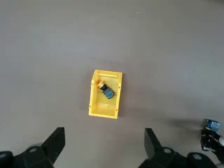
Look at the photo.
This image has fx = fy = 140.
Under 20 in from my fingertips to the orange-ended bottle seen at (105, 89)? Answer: Yes.
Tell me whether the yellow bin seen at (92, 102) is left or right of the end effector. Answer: Left.
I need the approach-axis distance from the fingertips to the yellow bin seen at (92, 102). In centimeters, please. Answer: 37.5 cm.
